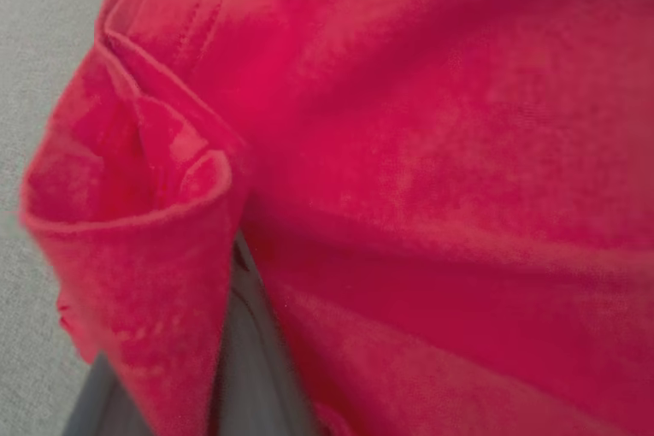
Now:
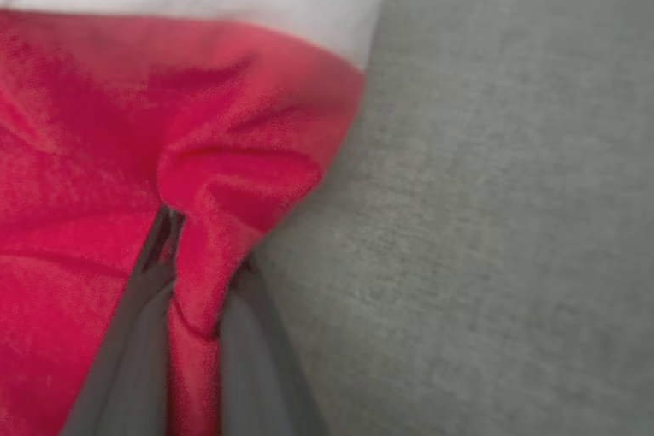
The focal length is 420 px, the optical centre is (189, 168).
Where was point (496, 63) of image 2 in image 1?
out of view
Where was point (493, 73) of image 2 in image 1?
out of view
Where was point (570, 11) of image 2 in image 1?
out of view
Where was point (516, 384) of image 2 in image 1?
out of view
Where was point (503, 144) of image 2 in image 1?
out of view
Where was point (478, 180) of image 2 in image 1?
out of view
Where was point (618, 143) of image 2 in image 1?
out of view
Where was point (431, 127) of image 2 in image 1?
out of view
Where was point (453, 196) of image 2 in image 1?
out of view
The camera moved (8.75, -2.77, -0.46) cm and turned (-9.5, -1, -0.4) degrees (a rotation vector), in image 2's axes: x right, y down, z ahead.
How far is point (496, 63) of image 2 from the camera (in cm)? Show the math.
In image 1: out of view, so can't triangulate
Estimated depth ~ 8.2 cm
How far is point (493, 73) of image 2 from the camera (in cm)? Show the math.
In image 1: out of view, so can't triangulate
Estimated depth ~ 8.2 cm
